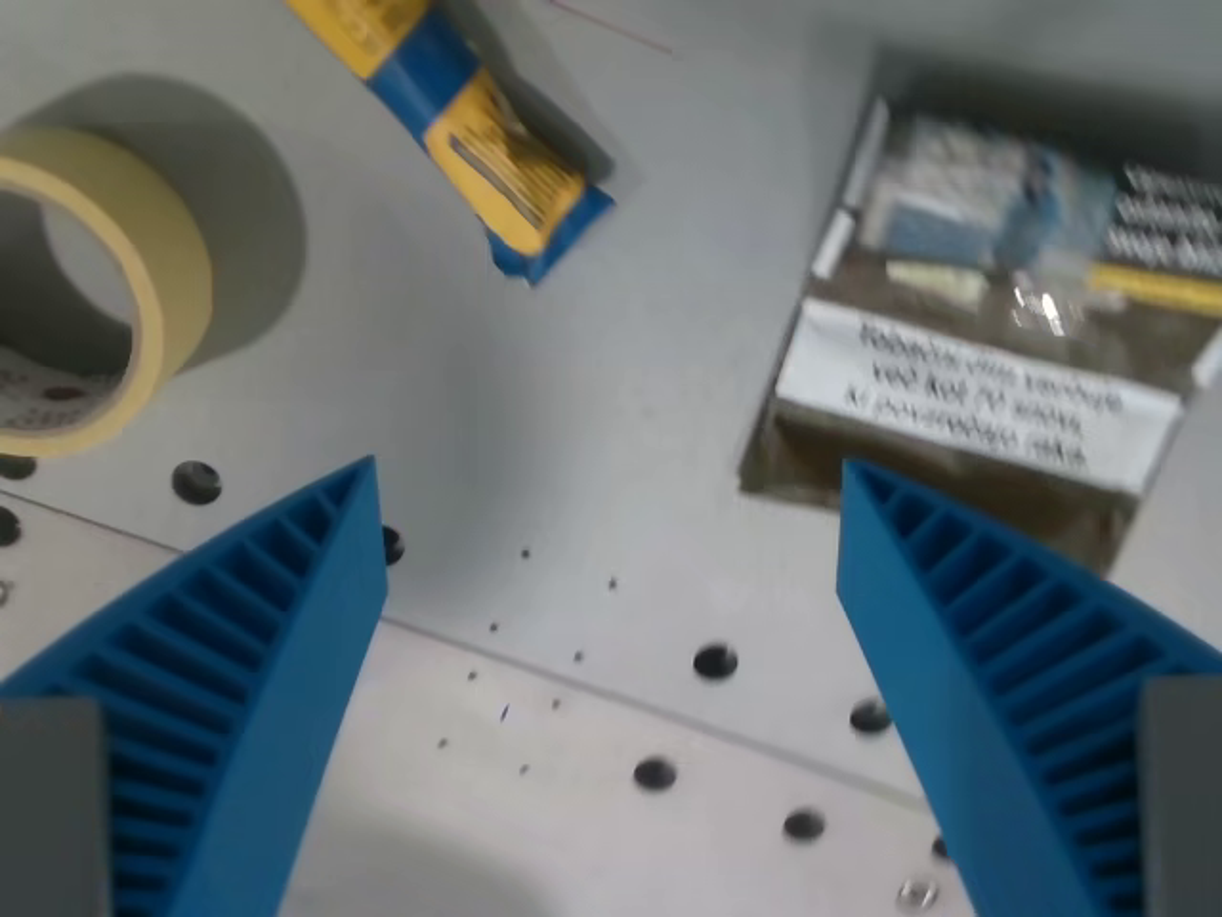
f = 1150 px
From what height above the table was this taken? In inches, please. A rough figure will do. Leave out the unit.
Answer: 15
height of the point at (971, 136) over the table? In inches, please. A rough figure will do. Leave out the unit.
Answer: 1
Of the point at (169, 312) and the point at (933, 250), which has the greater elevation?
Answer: point at (169, 312)
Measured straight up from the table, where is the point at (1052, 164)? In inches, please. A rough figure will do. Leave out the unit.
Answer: 1
